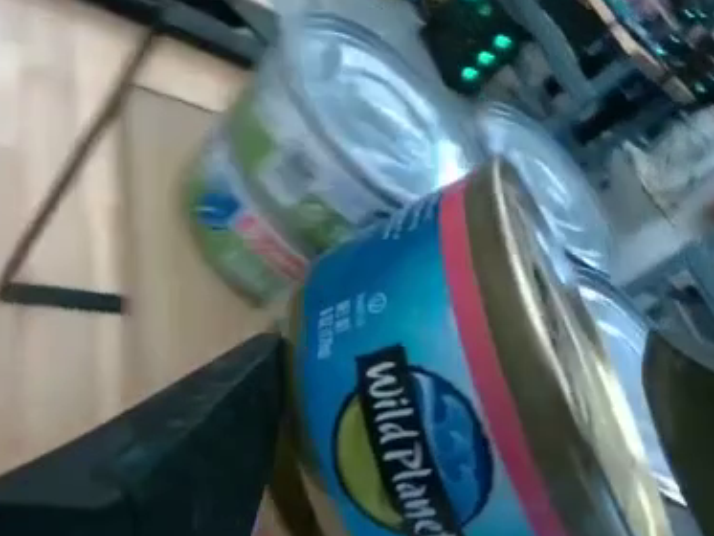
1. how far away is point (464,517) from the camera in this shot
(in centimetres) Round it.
Roughly 9 cm from the viewpoint.
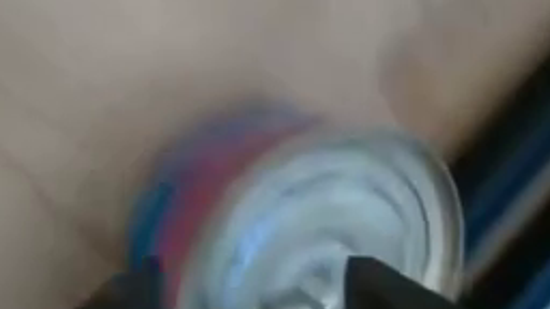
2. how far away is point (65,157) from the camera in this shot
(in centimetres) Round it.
Roughly 18 cm from the viewpoint.
